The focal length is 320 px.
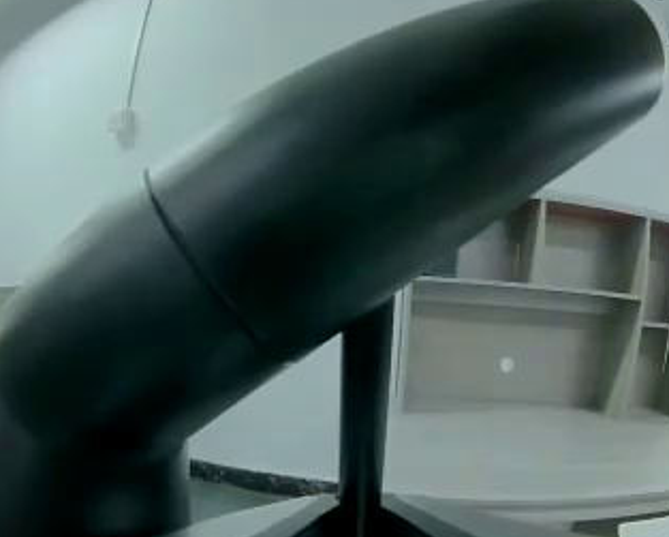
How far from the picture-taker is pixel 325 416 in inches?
36.01

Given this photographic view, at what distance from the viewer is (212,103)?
102.2cm

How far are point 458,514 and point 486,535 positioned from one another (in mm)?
15

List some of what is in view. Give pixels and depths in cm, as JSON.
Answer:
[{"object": "thin black stem", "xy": [362, 443], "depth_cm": 8.3}]

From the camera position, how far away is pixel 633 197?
76.0 centimetres

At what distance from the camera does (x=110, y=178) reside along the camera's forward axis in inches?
43.29

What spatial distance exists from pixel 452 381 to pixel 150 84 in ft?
4.719

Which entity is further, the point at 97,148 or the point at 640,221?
the point at 97,148

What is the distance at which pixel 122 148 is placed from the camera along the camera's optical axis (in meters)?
1.092

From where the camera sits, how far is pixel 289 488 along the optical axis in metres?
0.921

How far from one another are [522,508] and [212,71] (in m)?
1.421

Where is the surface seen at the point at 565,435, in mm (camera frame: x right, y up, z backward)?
(537, -362, -571)

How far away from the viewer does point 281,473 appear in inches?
36.95

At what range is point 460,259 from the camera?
0.836m

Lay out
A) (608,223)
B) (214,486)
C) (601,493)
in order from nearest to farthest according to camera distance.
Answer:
1. (601,493)
2. (608,223)
3. (214,486)

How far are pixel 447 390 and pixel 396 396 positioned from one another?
20.0 centimetres

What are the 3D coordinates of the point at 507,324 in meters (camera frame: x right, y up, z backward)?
(0.475, -0.138, -0.807)

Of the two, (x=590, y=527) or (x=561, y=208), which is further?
(x=561, y=208)
